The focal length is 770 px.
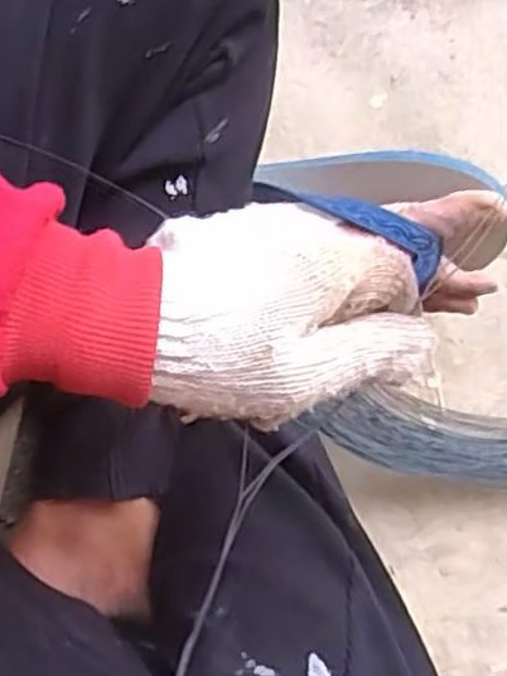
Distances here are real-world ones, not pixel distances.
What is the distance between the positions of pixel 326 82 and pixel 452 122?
0.100 meters

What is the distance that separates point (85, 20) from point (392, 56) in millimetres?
314

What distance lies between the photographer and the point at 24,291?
258 mm

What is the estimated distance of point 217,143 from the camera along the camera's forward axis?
404 millimetres

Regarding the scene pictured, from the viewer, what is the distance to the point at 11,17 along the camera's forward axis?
1.167ft

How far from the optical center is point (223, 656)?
1.216ft

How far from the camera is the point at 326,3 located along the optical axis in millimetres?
606

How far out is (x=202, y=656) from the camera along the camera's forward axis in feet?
1.231

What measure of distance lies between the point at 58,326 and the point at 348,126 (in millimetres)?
396

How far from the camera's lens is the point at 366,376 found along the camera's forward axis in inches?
11.78

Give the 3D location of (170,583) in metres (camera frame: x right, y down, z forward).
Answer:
(-0.045, 0.126, 0.405)

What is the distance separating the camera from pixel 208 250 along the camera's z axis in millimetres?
295

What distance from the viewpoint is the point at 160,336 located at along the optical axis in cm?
27.4

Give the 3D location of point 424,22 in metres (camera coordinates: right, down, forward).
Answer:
(0.127, -0.247, 0.623)

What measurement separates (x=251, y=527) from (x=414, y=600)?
20.2 cm

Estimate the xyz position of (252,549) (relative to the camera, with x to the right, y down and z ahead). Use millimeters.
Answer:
(-4, 103, 392)

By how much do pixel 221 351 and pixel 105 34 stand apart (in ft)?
0.638
